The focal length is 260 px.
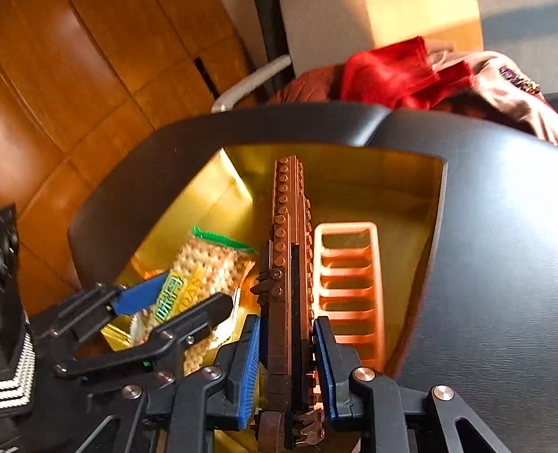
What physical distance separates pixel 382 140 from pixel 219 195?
0.770 feet

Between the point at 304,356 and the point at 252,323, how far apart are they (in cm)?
2.6

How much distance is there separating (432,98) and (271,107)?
1.156ft

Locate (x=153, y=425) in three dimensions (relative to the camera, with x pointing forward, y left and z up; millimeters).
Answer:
(55, 39, -58)

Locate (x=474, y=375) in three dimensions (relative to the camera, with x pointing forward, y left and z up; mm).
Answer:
(125, -139, -101)

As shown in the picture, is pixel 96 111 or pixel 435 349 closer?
pixel 435 349

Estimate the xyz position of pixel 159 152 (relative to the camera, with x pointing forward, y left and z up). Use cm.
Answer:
(64.9, 32.4, 20.7)

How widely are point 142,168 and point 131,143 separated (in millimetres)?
517

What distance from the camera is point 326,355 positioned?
0.087 metres

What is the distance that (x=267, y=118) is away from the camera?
0.506 meters

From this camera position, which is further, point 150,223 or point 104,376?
point 150,223

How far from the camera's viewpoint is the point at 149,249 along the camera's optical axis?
0.275m

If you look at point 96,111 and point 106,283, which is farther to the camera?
point 96,111

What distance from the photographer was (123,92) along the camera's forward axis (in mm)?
897

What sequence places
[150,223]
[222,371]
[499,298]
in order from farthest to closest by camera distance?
[150,223]
[499,298]
[222,371]

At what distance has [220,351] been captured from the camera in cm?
8.7

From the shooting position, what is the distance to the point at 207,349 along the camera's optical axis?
0.158m

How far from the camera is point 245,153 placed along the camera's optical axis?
33.0 cm

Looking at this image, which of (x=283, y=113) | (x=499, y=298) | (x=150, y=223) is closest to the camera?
(x=499, y=298)

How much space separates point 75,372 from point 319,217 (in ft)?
0.804

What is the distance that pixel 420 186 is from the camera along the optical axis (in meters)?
0.224

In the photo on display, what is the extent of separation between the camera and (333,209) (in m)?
0.269

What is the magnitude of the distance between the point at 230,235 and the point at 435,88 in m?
0.516
